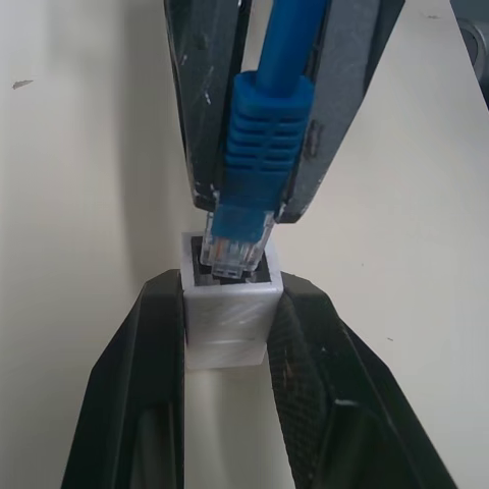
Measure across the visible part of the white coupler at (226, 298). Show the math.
Actual size ≈ 2.0 cm
Edges: (183, 301), (282, 296)
Size in pixels = √((282 − 183)² + (301 − 296)²) = 99 px
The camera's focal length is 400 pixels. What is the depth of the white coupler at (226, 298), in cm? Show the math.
Depth = focal length × actual size / size in pixels = 400 × 2.0 / 99 = 8.1 cm
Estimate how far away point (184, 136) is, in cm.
6.6
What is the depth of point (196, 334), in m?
0.089
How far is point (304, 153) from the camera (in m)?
0.064
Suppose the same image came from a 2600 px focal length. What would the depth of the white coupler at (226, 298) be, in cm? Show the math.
Depth = focal length × actual size / size in pixels = 2600 × 2.0 / 99 = 52.5 cm
